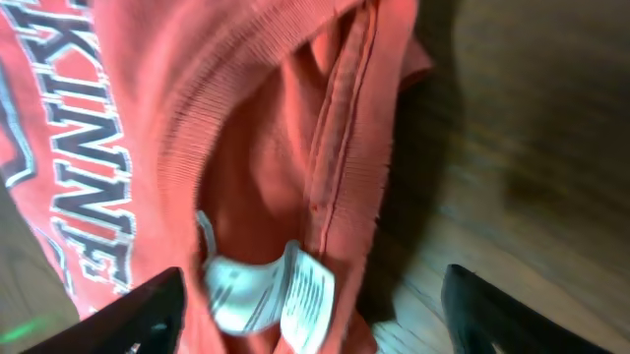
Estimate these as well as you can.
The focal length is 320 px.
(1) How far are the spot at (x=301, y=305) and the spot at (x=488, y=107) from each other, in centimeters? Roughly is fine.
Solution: 10 cm
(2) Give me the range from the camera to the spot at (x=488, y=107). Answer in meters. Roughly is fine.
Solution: 0.12 m
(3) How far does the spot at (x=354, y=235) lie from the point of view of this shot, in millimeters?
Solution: 108 mm
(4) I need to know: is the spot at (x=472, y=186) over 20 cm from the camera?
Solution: No
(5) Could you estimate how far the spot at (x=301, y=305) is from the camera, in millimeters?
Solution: 113 mm
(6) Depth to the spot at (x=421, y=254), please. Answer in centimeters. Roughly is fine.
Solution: 13 cm
